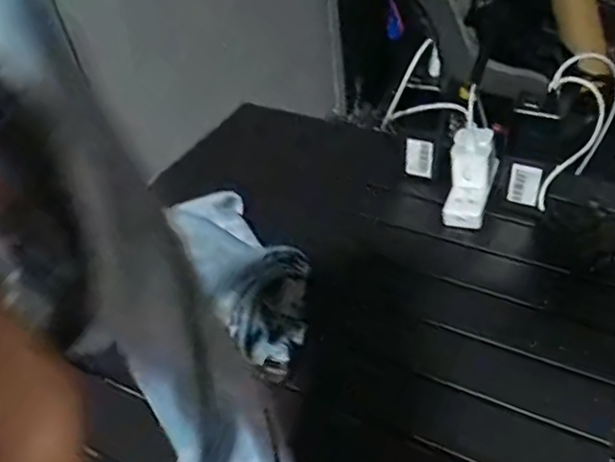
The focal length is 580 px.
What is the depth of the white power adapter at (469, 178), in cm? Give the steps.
Edges: (477, 126), (462, 229)
Actual size ~ 11.9 cm
Size in the image = sqrt((477 - 462)**2 + (229 - 126)**2) = 104 px
Distance = focal length * actual size / size in the image = 580 * 11.9 / 104 = 66.4 cm
